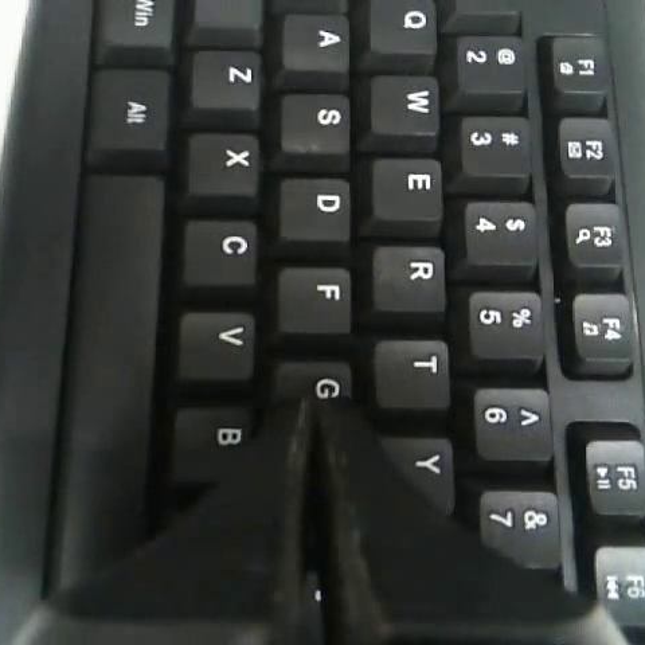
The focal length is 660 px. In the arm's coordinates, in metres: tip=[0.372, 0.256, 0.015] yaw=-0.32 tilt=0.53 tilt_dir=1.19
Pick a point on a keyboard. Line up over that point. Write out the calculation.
Keyboard: pixel (394, 207)
Spot straight below the gripper: (313, 479)
Gap right in the image ≈ 0.016 m
Gap up in the image ≈ 0.053 m
Image right, in the arm's axes = (cos(yaw), sin(yaw)) = (cos(-0.32), sin(-0.32)) = (0.949, -0.315)
Image up, in the arm's axes = (-sin(yaw), cos(yaw)) = (0.315, 0.949)
Move = gap right × image right + gap up × image up = 0.016 × (0.949, -0.315) + 0.053 × (0.315, 0.949) = (0.032, 0.045) m
Goal = tip + move = (0.372, 0.256) + (0.032, 0.045) = (0.404, 0.301) m
Distance to move = √(0.032² + 0.045²) = 0.055 m
Lined up already (within 0.02 m)? 0.055 ≥ 0.02, so no
